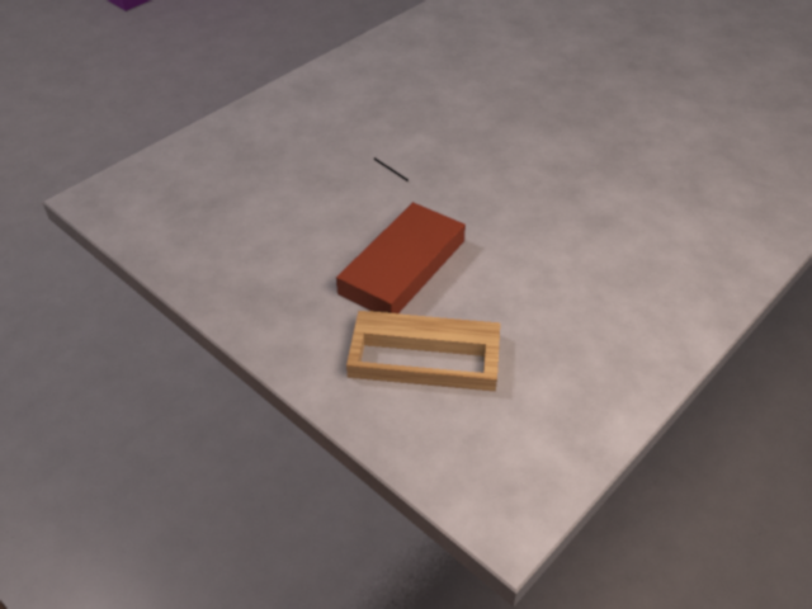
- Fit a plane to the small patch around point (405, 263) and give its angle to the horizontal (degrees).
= 0
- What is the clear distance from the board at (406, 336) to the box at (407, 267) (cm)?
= 0.5
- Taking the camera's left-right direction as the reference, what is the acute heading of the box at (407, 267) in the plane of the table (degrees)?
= 56
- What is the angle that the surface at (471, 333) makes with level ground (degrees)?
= 0
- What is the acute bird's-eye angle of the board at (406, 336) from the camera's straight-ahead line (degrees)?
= 83
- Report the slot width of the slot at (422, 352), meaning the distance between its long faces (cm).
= 3.7
